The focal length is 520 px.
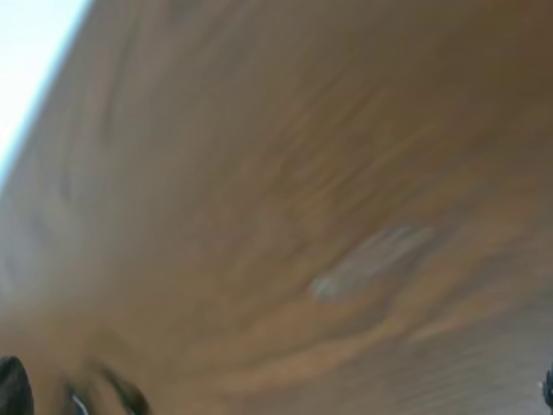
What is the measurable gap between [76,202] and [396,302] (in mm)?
346

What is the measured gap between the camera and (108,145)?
17.14 inches

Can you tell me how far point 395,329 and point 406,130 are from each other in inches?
3.76

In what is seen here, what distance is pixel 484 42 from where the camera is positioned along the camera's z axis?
0.686ft

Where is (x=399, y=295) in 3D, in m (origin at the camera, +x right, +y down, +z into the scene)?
(0.059, 0.042, 0.249)

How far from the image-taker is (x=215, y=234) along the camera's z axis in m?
0.34

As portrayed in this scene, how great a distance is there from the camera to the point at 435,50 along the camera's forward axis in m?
0.22

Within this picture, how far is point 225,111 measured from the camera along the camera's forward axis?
32.6 centimetres

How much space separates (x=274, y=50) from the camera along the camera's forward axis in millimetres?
290

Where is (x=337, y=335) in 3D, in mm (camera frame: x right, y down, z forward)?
(32, 69, 279)

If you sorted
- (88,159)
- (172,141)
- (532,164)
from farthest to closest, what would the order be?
1. (88,159)
2. (172,141)
3. (532,164)

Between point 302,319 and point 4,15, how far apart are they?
36.0 cm

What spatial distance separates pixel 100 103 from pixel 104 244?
0.398 ft

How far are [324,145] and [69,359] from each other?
40.5cm

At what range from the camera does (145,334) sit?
42.3 centimetres

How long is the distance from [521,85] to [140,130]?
279 millimetres

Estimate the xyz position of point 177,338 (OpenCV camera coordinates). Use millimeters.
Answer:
(-74, 98, 389)

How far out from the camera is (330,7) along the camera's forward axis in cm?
26.1

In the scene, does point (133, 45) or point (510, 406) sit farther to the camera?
point (133, 45)

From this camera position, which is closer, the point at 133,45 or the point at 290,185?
the point at 290,185

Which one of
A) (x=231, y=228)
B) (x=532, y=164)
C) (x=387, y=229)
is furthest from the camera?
(x=231, y=228)

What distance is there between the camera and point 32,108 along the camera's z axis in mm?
543

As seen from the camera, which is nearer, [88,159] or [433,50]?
[433,50]
